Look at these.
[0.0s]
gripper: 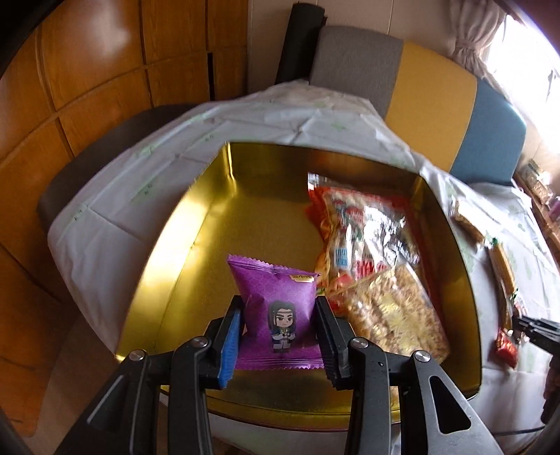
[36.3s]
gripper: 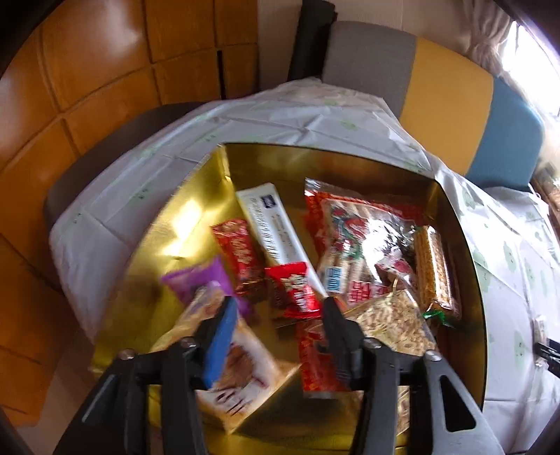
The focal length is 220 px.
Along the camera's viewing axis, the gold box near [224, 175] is 262 mm out.
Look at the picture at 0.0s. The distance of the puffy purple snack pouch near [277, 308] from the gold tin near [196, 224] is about 153 mm.
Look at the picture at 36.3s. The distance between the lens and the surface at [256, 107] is 433 mm.
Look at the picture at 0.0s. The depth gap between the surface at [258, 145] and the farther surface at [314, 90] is 399 mm.
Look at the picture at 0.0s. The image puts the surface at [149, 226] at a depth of 227 mm.
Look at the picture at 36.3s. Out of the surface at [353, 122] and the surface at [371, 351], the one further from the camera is the surface at [353, 122].
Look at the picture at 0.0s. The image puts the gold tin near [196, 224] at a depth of 217 mm.
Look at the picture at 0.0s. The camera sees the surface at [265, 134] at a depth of 362 mm.
